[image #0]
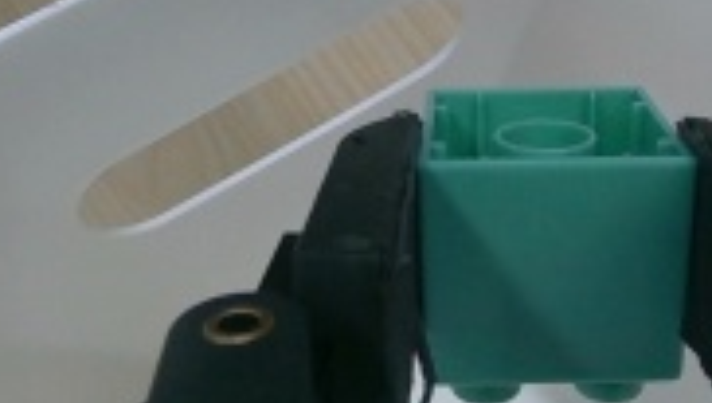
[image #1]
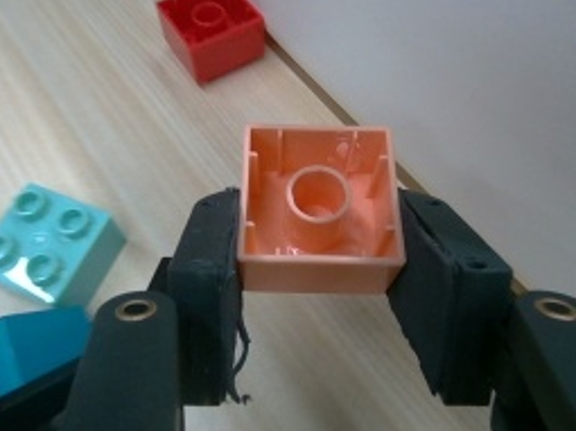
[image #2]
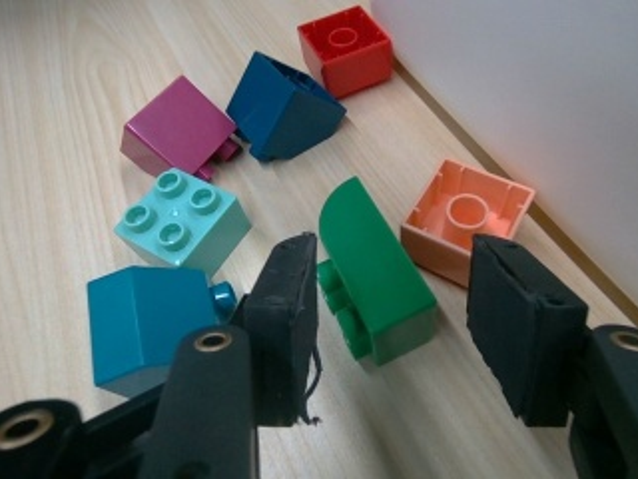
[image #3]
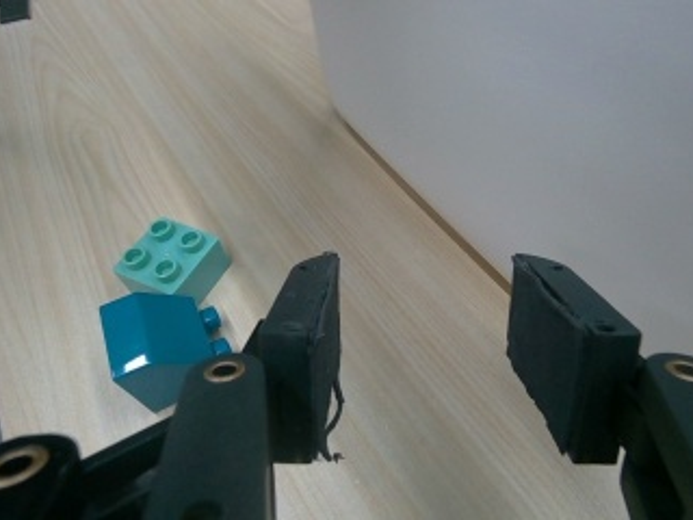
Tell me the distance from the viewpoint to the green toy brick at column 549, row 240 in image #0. roughly 91 mm
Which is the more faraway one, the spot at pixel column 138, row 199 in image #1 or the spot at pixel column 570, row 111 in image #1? the spot at pixel column 138, row 199 in image #1
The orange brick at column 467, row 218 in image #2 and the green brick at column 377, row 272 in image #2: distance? roughly 41 mm
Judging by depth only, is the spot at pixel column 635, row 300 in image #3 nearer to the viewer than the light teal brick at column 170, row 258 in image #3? yep
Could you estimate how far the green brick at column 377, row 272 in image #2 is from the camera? roughly 116 mm
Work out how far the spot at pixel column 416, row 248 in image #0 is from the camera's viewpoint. roughly 89 mm
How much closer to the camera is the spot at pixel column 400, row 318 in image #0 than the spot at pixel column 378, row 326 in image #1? 74 mm
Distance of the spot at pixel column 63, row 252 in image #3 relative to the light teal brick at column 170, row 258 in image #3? roughly 73 mm
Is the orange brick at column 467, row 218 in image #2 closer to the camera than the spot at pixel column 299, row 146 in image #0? yep
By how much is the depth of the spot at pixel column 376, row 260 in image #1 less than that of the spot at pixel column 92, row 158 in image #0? 63 mm
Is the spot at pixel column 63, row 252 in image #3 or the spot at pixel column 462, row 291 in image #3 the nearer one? the spot at pixel column 462, row 291 in image #3
